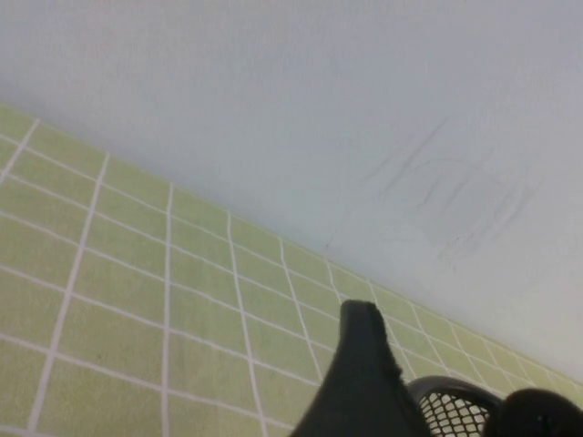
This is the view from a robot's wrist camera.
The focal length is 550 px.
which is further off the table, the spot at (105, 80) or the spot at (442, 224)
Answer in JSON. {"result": "spot at (442, 224)"}
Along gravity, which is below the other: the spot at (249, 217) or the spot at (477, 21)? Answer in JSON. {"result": "spot at (249, 217)"}
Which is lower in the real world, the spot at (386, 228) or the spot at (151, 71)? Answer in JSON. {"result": "spot at (386, 228)"}
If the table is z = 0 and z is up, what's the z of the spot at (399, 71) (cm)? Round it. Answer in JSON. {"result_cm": 16}
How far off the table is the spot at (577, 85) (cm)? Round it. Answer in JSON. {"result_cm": 23}
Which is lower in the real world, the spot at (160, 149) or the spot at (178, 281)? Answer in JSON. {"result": "spot at (178, 281)"}
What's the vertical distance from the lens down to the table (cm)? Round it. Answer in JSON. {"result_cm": 16}
